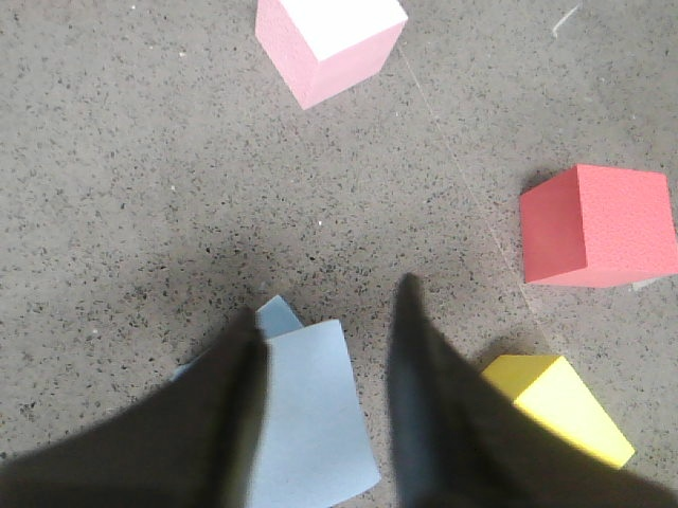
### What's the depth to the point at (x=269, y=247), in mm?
310

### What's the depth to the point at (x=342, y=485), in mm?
175

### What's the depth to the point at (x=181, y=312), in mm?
290

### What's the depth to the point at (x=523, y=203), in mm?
348

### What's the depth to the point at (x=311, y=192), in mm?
324

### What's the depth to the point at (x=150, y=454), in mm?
66

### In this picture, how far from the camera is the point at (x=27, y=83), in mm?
301

